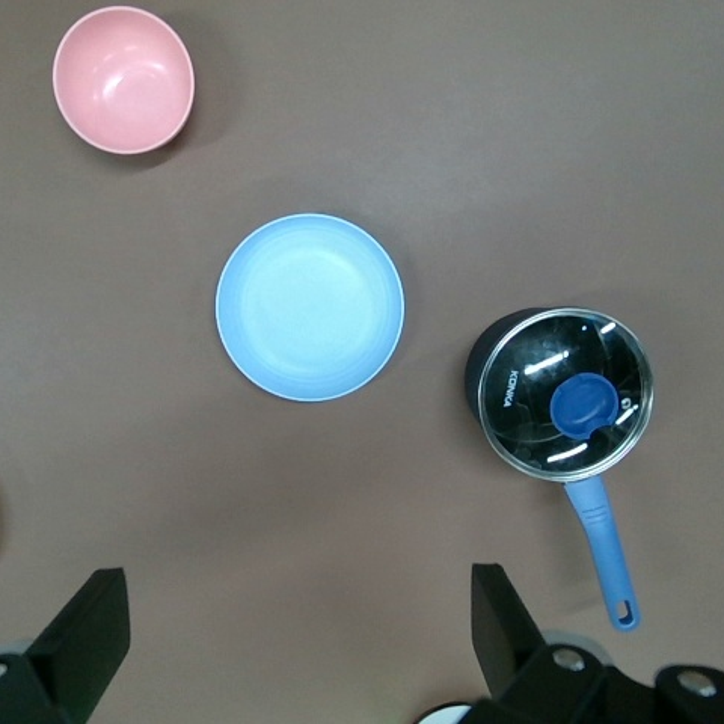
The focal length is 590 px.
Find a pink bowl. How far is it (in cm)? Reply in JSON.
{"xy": [121, 64], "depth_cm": 59.0}
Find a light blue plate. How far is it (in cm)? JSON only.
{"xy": [309, 305], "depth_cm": 63.8}
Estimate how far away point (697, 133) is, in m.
0.608
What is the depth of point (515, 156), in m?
0.615
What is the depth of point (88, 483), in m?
0.674
